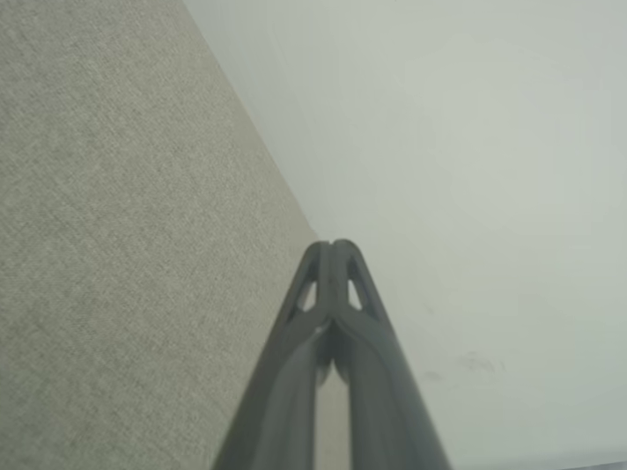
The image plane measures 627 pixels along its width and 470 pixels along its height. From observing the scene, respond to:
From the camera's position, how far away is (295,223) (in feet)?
1.386

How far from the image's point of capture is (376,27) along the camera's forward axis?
20.26 inches

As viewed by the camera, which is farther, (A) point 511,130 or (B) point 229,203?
(A) point 511,130

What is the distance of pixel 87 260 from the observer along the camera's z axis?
193 mm

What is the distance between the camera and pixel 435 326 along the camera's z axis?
2.624 feet

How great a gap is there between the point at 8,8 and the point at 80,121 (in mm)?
55

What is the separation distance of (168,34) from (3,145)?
0.175 metres

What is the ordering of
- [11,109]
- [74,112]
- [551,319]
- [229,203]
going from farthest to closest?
[551,319], [229,203], [74,112], [11,109]

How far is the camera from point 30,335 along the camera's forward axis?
164 mm

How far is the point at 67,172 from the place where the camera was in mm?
196

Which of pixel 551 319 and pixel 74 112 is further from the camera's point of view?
pixel 551 319

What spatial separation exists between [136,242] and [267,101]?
40.7 cm

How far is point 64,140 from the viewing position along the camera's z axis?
0.199 m

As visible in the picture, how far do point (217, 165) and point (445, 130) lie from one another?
1.229ft

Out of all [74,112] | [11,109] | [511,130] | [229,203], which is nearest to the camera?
[11,109]

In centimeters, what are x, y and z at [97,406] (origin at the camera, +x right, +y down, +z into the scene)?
(-8.7, 6.9, 18.0)

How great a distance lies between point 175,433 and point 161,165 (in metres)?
0.144

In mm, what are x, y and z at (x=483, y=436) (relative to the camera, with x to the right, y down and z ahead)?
(401, 480, 995)

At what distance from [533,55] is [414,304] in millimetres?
448

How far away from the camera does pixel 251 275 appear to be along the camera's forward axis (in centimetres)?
31.2

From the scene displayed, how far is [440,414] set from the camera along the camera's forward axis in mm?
947

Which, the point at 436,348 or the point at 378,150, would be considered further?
the point at 436,348

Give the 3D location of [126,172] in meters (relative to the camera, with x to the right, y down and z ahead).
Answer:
(-0.096, -0.032, 0.228)
